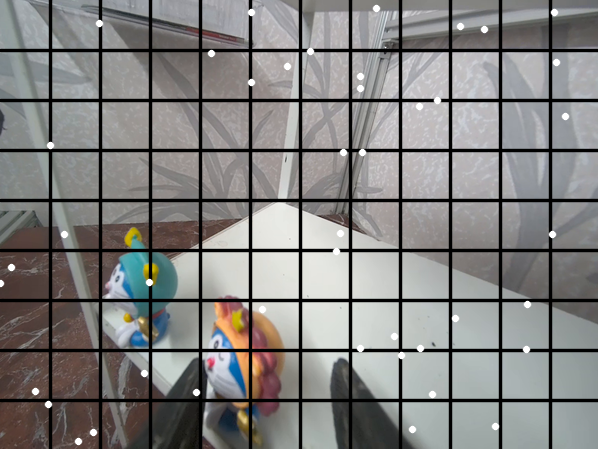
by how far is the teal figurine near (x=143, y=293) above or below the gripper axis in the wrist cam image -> Target offset 1.5 centimeters up.
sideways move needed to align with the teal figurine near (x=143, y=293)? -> Roughly 4.9 centimeters to the left for the teal figurine near (x=143, y=293).
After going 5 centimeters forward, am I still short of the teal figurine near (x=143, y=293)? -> no
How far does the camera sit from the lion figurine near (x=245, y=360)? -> About 7.8 centimeters.
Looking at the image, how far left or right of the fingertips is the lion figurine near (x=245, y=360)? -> For the lion figurine near (x=245, y=360): 0.5 centimeters to the left.
